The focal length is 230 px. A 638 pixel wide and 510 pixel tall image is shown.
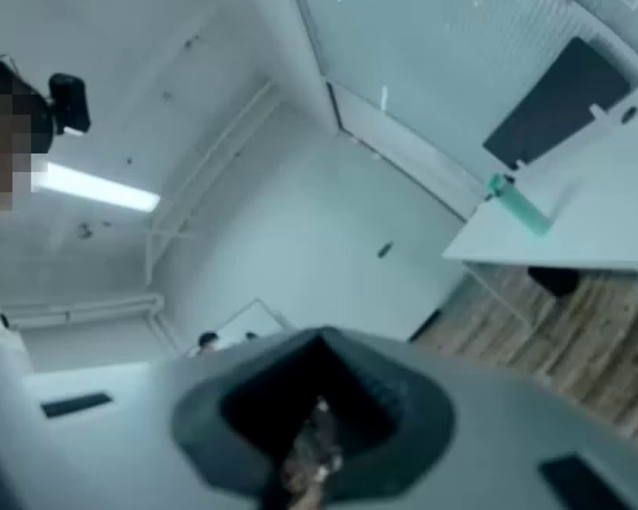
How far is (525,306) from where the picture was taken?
4.513ft

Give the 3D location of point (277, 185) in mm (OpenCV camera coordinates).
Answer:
(-578, -949, 3052)

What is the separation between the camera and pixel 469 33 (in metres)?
0.550

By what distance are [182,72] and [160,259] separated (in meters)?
2.983

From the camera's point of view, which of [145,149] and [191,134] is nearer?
[145,149]

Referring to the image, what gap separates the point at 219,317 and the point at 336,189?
2466 mm

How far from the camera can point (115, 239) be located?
107.94 inches

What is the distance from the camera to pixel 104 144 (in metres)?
1.759

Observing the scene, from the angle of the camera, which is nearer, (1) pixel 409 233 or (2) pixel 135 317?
(1) pixel 409 233

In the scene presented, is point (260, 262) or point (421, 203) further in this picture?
point (260, 262)

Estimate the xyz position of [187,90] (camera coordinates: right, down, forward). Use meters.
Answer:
(-1.506, -1.800, 1.997)

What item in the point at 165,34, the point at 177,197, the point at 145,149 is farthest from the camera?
the point at 177,197

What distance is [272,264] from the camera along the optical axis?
3090 mm

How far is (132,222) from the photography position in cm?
278.5

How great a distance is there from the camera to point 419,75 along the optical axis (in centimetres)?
96.1

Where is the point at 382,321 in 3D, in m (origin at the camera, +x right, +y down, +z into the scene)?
(0.763, 0.818, 2.777)

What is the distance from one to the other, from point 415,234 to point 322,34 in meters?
2.080

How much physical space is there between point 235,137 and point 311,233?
1.719 meters

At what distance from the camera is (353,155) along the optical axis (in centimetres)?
254.8

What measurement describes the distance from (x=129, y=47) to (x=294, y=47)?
1.520 metres

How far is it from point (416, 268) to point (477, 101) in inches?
73.04

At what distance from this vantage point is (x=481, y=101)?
0.825 metres

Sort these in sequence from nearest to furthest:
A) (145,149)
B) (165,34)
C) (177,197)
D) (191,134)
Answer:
(165,34) < (145,149) < (191,134) < (177,197)
